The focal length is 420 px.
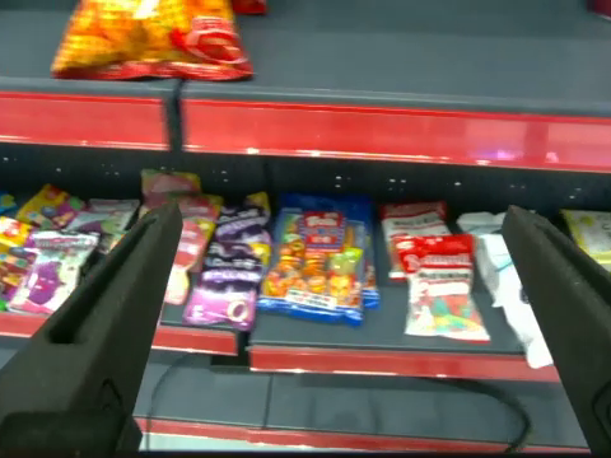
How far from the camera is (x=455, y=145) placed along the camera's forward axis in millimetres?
286

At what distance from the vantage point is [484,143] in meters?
0.28

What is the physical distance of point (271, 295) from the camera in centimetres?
56.6

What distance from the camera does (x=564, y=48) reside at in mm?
330

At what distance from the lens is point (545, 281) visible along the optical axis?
0.345ft

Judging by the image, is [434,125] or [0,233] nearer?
[434,125]

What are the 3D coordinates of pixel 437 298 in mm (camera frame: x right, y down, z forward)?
(181, 96, 568)

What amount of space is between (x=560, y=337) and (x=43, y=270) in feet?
2.21

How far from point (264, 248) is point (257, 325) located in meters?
0.12

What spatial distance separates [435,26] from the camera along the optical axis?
0.36m

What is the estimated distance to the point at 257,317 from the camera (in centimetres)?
57.0

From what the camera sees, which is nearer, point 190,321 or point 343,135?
point 343,135

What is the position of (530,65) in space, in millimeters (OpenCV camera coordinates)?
(170, -124, 313)

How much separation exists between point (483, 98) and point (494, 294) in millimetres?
375

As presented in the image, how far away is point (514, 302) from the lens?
552mm

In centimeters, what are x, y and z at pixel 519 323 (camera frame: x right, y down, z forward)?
(28.5, 12.7, 54.5)

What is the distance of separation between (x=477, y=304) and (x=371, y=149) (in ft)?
1.25

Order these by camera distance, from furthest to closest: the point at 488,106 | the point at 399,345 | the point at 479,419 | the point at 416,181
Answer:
the point at 479,419, the point at 416,181, the point at 399,345, the point at 488,106

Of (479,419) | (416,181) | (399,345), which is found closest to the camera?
(399,345)

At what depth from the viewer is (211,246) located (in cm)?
64.1

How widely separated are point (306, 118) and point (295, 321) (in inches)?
13.54

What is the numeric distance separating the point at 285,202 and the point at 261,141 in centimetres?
37.6
